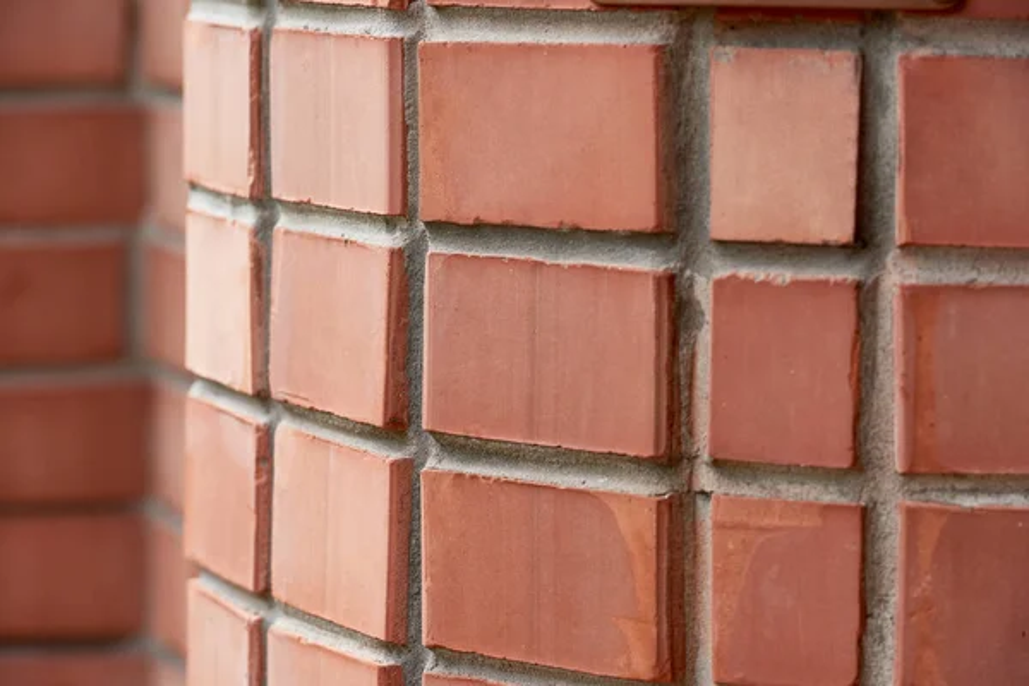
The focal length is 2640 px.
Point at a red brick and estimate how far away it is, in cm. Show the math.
Pixel: (553, 573)
Opposite edges: (422, 539), (676, 611)
Span in the image = sqrt((676 - 422)^2 + (611 - 539)^2) = 264 px
Real span: about 10.8 cm
Distance from the camera = focal length * real span / span in the image = 2640 * 10.8 / 264 = 108.0 cm
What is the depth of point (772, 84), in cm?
102.5
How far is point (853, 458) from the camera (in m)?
1.04
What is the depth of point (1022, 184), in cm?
101.2
